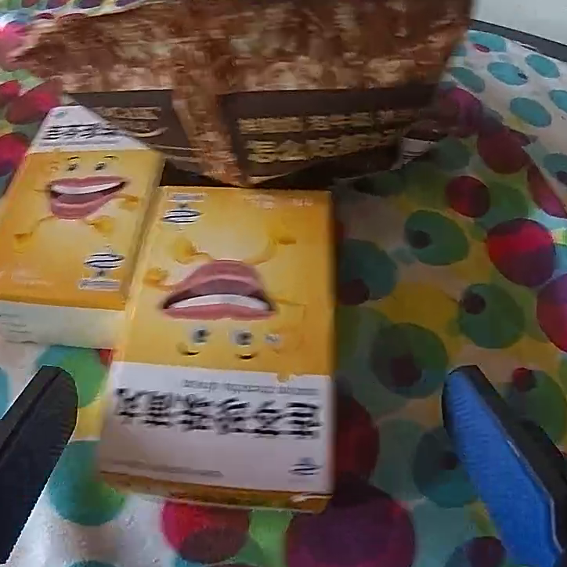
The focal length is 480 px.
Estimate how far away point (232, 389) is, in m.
0.102
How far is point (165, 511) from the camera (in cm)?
10.9
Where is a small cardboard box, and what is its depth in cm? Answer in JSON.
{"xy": [222, 371], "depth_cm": 10.4}
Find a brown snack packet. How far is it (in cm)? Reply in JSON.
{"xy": [247, 88], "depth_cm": 10.9}
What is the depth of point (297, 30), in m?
0.098
